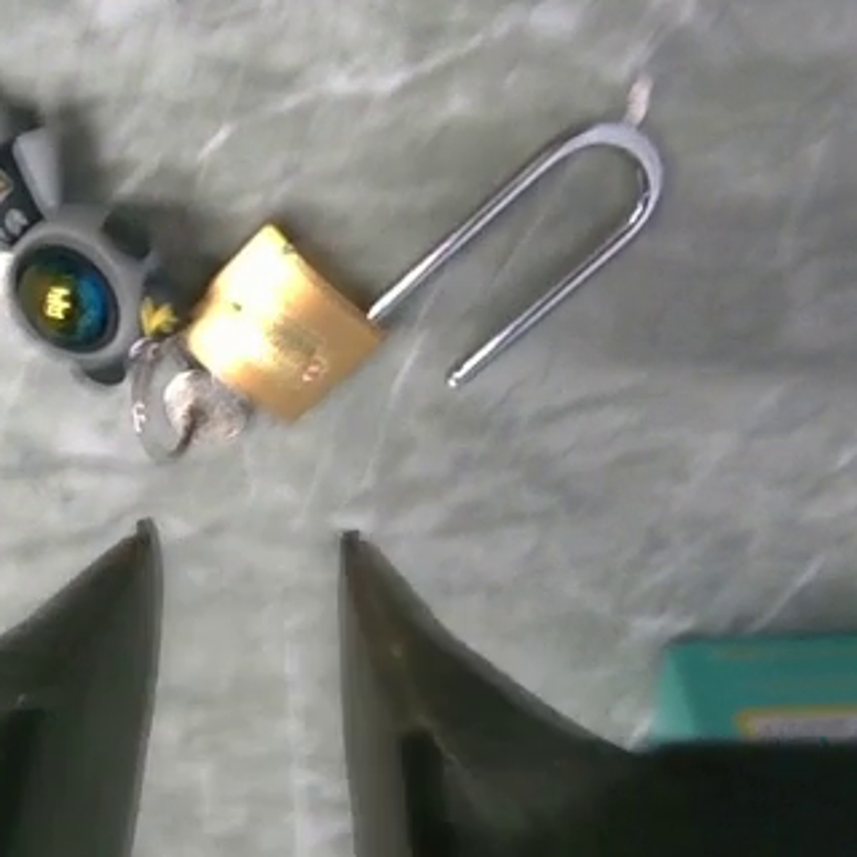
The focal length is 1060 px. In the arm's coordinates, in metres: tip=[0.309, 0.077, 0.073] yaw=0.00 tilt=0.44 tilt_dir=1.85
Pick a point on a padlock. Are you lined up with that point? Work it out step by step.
Padlock: at (271, 330)
Going straight down, the gripper lands at: (292, 409)
Error right in the image ≈ -0.004 m
Error up in the image ≈ 0.016 m
Image right, in the arm's axes = (cos(yaw), sin(yaw)) = (cos(0.00), sin(0.00)) = (1.000, 0.000)
Image up, in the arm's axes = (-sin(yaw), cos(yaw)) = (0.000, 1.000)
Move = error right × image right + error up × image up = -0.004 × (1.000, 0.000) + 0.016 × (0.000, 1.000) = (-0.004, 0.016) m
Goal = tip + move = (0.309, 0.077) + (-0.004, 0.016) = (0.305, 0.093) m
Distance to move = √((-0.004)² + 0.016²) = 0.016 m
Lined up (within 0.02 m)? 0.016 < 0.02, so yes
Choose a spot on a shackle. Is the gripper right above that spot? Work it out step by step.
Shackle: at (617, 135)
Going straight down, the gripper lands at: (292, 409)
Error right in the image ≈ 0.053 m
Error up in the image ≈ 0.049 m
Image right, in the arm's axes = (cos(yaw), sin(yaw)) = (cos(0.00), sin(0.00)) = (1.000, 0.000)
Image up, in the arm's axes = (-sin(yaw), cos(yaw)) = (0.000, 1.000)
Move = error right × image right + error up × image up = 0.053 × (1.000, 0.000) + 0.049 × (0.000, 1.000) = (0.053, 0.049) m
Goal = tip + move = (0.309, 0.077) + (0.053, 0.049) = (0.362, 0.126) m
Distance to move = √(0.053² + 0.049²) = 0.072 m
Lined up (within 0.02 m)? 0.072 ≥ 0.02, so no
